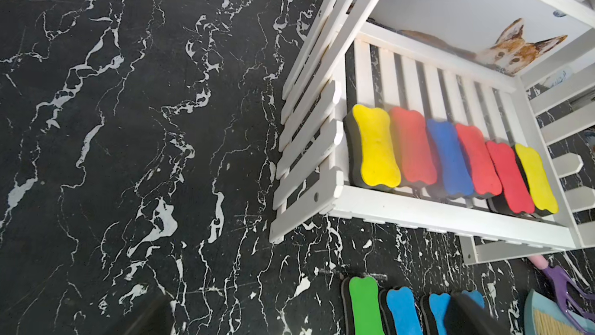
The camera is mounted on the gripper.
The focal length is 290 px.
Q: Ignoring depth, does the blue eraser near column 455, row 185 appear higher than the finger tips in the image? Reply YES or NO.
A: YES
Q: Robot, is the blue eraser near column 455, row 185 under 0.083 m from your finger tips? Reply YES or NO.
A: NO
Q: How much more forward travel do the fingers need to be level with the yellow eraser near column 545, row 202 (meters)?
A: roughly 0.174 m
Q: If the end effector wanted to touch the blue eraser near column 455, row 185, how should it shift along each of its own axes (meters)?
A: right 0.128 m; down 0.056 m; forward 0.150 m
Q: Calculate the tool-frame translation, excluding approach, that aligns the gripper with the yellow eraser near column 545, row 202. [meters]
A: right 0.238 m; down 0.092 m
